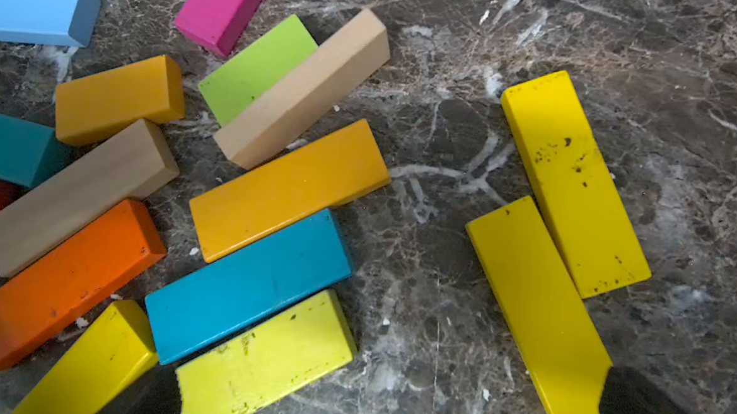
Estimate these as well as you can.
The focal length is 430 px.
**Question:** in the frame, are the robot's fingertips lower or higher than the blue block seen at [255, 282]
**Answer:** The robot's fingertips are lower in the frame.

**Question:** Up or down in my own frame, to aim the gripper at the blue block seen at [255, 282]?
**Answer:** In gripper coordinates, pointing straight at the blue block seen at [255, 282] requires the gripper to move down.

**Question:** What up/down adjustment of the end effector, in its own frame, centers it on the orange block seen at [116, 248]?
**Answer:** The up/down move of the end effector in its own frame that lines it up with the orange block seen at [116, 248] is 4.2 centimeters down.

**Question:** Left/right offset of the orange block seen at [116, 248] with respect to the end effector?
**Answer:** Close to 12.7 centimeters to the left.

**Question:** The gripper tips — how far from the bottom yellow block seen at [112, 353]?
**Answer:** 15.4 centimeters away.

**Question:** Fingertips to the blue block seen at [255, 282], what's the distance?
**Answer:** The fingertips are 10.9 centimeters from the blue block seen at [255, 282].

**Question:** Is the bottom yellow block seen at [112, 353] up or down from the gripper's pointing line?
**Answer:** In the end effector's frame, pointing straight at the bottom yellow block seen at [112, 353] requires the gripper to move down.

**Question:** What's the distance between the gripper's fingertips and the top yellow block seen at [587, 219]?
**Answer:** That's about 12.2 centimeters.

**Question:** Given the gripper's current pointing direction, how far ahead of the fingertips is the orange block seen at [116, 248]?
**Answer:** Looks like 9.4 centimeters.

